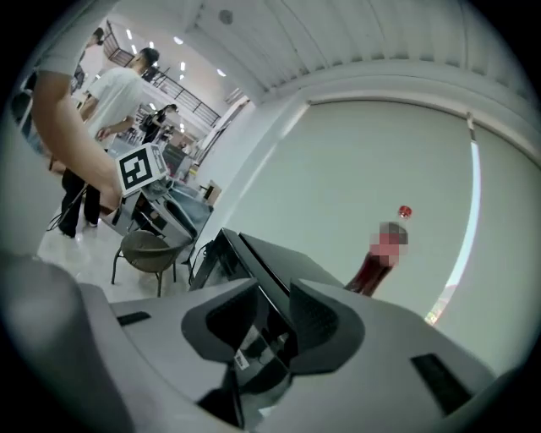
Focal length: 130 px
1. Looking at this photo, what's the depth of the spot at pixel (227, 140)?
2.190 m
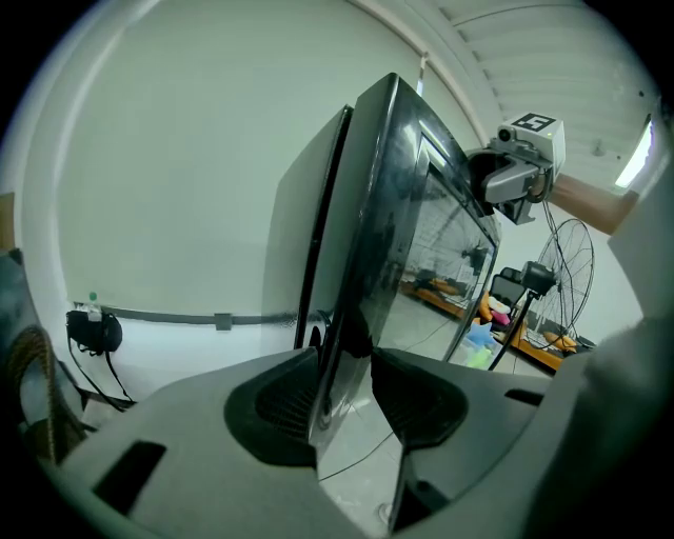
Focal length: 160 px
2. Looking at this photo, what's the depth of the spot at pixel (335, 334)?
0.083 m
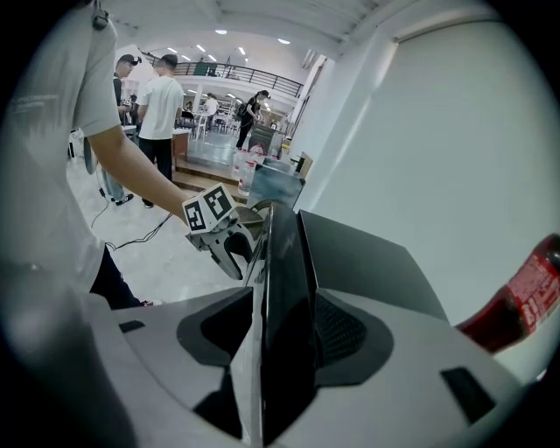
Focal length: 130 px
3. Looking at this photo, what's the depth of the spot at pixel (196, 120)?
2.734 m
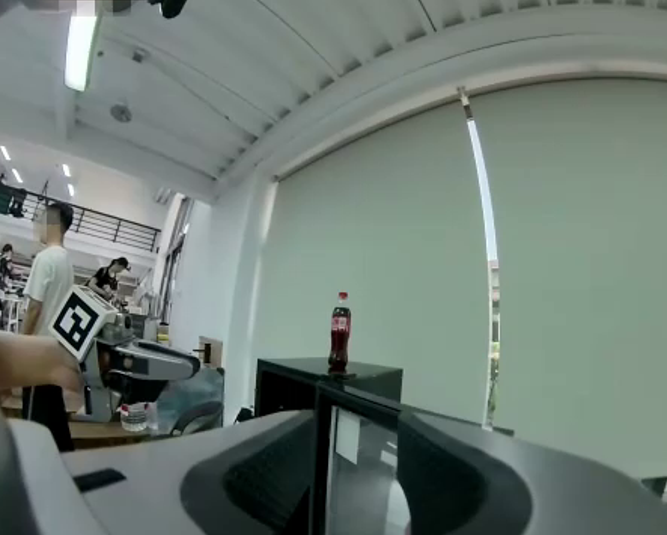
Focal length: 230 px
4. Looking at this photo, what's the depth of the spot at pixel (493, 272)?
0.825 m
